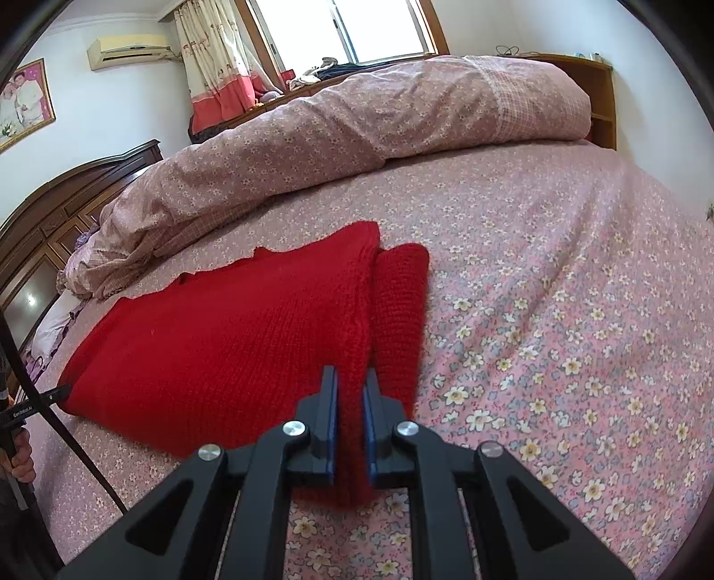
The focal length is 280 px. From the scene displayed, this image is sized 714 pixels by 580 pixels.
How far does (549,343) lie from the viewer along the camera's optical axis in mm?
124

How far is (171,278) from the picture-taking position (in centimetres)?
40.2

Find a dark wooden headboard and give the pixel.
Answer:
(67, 192)

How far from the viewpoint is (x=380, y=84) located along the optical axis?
36.3cm

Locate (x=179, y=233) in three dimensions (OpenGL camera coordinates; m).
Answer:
(-0.329, 0.143, -0.458)

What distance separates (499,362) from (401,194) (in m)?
0.253

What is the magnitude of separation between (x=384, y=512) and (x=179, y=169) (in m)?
0.564

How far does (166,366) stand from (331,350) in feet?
0.365

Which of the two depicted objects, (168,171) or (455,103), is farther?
(168,171)

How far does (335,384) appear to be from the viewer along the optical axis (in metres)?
0.100

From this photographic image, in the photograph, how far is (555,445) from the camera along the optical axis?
0.086 meters

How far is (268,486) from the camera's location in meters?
0.053

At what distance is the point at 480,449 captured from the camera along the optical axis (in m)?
0.063

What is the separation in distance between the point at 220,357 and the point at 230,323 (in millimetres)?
28

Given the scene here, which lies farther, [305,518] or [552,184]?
[552,184]

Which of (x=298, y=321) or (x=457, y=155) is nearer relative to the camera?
(x=298, y=321)

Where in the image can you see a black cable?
(58, 424)

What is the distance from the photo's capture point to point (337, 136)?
0.364m

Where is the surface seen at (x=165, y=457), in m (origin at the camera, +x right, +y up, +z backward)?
(-0.138, -0.116, -0.152)
